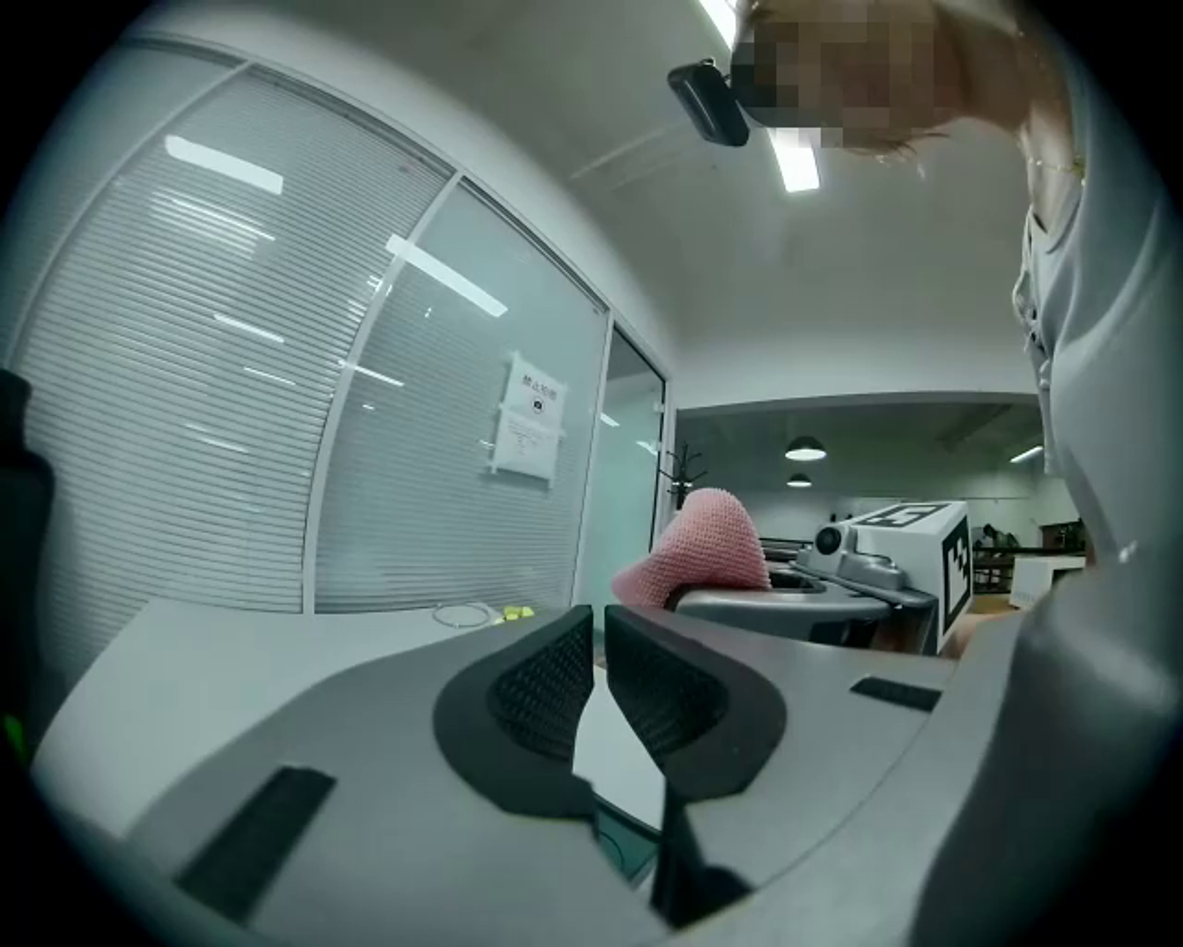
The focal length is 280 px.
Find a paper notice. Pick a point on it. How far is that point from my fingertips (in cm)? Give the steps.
Where the fingertips would meet: pixel (609, 599), depth ≈ 11.0 cm
Paper notice: pixel (527, 428), depth ≈ 108.6 cm
Forward = object depth - fingertip depth = 108.6 - 11.0 = 97.6 cm
Right of the fingertips ≈ -25.7 cm
Down from the fingertips ≈ -22.6 cm
Straight-line distance = √(forward² + right² + down²) = √(97.6² + (-25.7)² + (-22.6)²) = 103.4 cm
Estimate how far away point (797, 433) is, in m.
2.990
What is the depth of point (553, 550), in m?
1.216
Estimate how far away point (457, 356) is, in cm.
84.2
